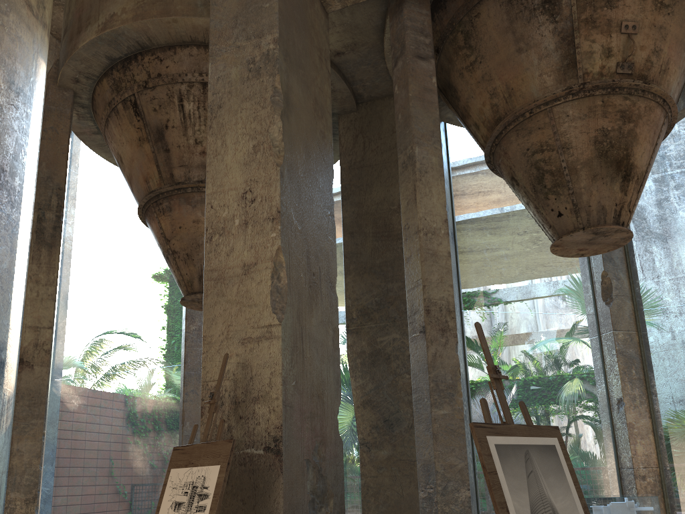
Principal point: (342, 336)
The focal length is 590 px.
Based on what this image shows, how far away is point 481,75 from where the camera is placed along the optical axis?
626 cm

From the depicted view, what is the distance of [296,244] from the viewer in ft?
14.3

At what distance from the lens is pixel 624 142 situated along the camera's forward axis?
19.0 ft

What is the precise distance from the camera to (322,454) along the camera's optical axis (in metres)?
4.34

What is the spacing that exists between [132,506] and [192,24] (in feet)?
106

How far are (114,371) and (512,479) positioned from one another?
36647 millimetres

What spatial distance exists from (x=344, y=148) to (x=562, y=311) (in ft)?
165

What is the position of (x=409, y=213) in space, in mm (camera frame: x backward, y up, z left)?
(-5465, 1140, -619)

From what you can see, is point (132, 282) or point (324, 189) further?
point (132, 282)

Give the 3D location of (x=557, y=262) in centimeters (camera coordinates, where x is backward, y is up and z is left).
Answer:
(-4704, 596, -1721)

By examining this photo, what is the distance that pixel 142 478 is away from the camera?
116 ft

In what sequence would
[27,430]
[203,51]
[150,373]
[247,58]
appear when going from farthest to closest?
[150,373] > [203,51] > [27,430] > [247,58]

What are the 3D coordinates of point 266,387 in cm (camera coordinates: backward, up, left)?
(-389, -34, 50)

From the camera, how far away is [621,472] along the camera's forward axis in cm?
802

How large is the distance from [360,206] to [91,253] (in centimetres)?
1872

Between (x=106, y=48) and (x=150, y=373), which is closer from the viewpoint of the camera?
(x=106, y=48)

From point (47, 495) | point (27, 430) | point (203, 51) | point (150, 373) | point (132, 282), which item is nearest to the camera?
point (27, 430)

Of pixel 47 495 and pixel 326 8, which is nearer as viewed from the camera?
pixel 326 8

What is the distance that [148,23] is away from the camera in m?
6.59

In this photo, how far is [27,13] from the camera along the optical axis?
10709 millimetres

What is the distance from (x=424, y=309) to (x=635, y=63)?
3219 millimetres

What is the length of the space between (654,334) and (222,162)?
45.1 meters

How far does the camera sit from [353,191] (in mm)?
8037
